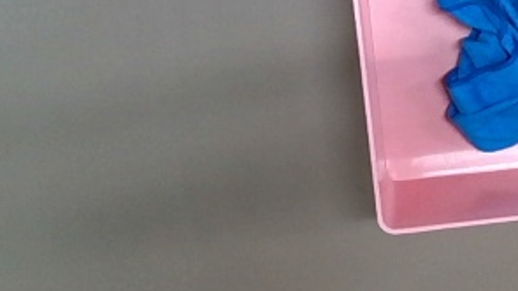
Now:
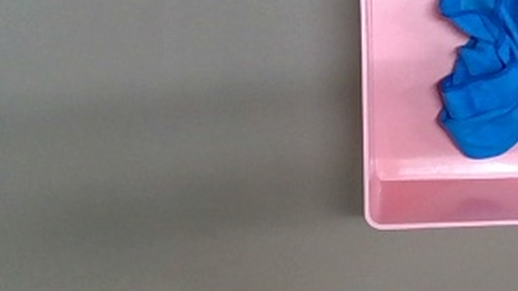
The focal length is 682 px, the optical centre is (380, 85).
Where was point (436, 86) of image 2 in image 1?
[441, 81]
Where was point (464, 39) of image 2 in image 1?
[466, 31]
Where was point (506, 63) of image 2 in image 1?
[511, 53]
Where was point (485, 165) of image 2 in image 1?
[499, 157]
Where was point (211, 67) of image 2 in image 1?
[211, 81]
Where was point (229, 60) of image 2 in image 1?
[228, 72]
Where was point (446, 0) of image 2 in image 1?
out of view
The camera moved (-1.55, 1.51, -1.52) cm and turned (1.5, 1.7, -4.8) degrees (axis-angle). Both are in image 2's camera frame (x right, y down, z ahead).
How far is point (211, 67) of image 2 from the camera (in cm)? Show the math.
Same point in image 1: (211, 81)
Lens distortion: small
With the camera's turn undone = (211, 81) rotated by (-1.5, -1.7, 4.8) degrees = (190, 84)
Shift in x = 190 - 211 = -21 px
Pixels from centre = 190 - 380 = -190 px
Depth = (focal length × move right - pixels from centre × move ahead) / shift = (682 × (-1.55) - (-190) × (-1.52)) / (-21) = (-1057.1 - 288.8) / (-21) = -1345.9 / (-21) = 64.1 cm
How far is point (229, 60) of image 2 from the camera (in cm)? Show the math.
Same point in image 1: (228, 72)
Lens distortion: small
With the camera's turn undone = (228, 72) rotated by (-1.5, -1.7, 4.8) degrees = (208, 76)
Shift in x = 208 - 229 = -21 px
Pixels from centre = 208 - 380 = -172 px
Depth = (focal length × move right - pixels from centre × move ahead) / shift = (682 × (-1.55) - (-172) × (-1.52)) / (-21) = (-1057.1 - 261.44) / (-21) = -1318.54 / (-21) = 62.8 cm
